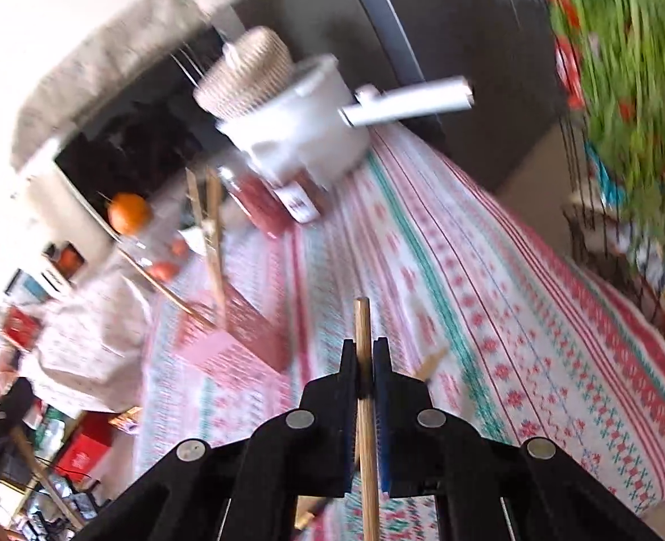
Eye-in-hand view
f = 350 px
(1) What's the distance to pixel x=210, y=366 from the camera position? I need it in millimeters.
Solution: Approximately 347 mm.
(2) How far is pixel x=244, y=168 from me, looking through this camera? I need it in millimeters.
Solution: 493 mm from the camera.
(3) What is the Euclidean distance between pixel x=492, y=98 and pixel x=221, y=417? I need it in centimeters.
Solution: I get 80.4 cm.
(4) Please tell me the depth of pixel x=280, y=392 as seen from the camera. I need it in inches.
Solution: Somewhere near 14.2 in.
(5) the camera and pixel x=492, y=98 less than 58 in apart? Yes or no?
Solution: yes
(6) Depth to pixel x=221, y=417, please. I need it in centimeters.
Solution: Estimated at 37.6 cm.
